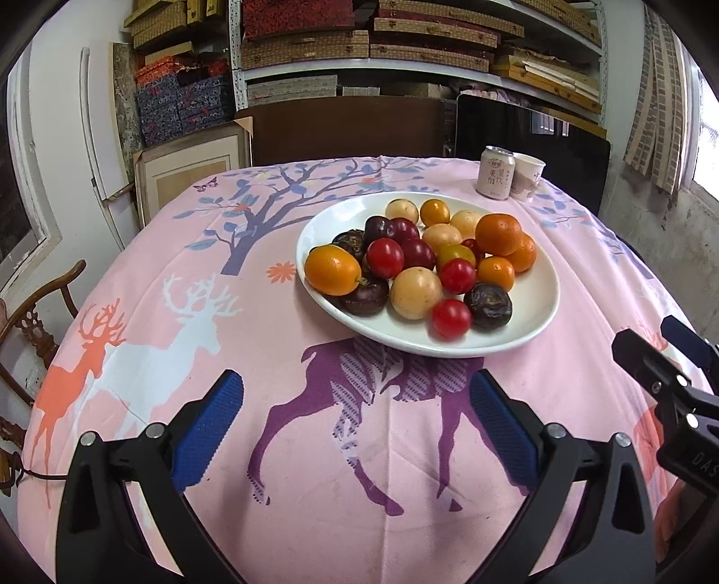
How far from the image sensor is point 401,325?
0.209 m

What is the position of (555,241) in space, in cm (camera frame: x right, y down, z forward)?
(29.5, -8.1, 32.4)

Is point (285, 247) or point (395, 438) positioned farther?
point (285, 247)

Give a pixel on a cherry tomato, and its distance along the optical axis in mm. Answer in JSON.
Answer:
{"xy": [450, 318], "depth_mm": 184}

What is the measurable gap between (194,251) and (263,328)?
17.7 cm

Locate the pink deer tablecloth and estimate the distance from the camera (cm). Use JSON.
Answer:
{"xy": [135, 315], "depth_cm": 21.8}

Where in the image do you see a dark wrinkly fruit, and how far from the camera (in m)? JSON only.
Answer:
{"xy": [488, 306], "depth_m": 0.197}

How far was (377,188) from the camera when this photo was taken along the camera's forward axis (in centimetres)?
43.9

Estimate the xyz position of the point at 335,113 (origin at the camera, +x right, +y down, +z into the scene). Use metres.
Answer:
(-0.081, -0.748, 0.956)

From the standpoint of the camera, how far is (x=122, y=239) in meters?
0.979

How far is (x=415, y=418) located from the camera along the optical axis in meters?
0.164

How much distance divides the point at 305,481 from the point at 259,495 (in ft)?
0.096

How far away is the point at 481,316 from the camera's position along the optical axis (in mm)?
196

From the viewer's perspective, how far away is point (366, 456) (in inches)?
5.75

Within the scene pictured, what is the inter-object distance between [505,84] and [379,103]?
631mm

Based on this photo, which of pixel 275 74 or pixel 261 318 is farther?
pixel 275 74

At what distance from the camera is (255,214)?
37.7cm

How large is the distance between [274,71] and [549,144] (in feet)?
4.147

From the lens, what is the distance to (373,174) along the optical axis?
493 mm

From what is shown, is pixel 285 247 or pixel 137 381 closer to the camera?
pixel 137 381
